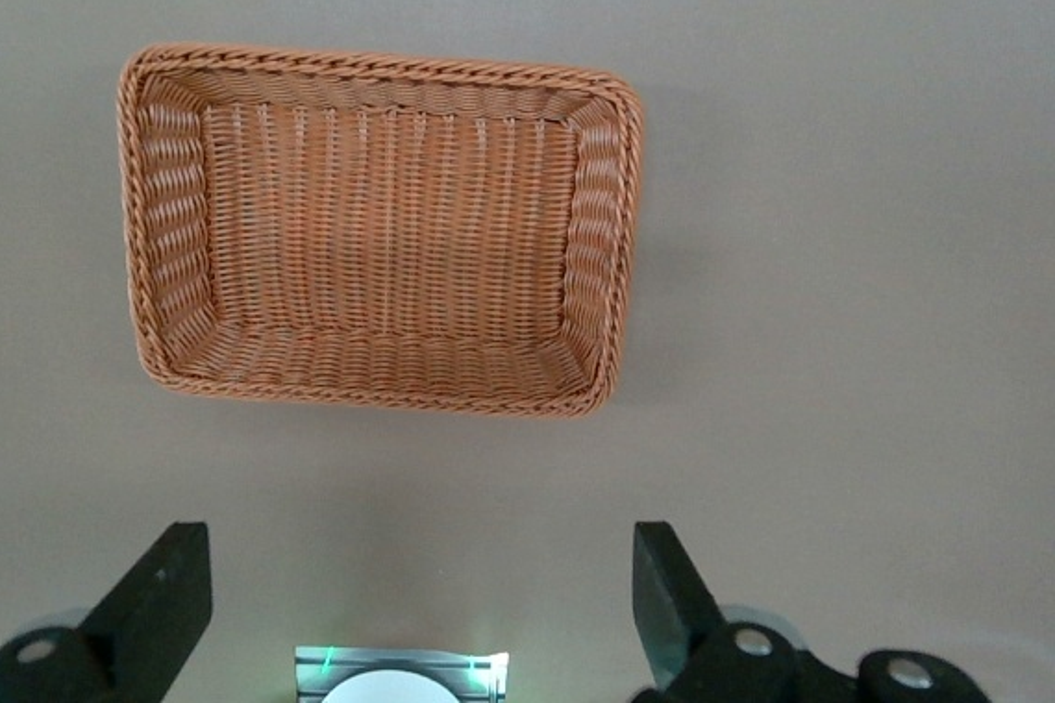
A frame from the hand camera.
From end to end, how long is the brown wicker basket (mm)?
Answer:
approximately 343 millimeters
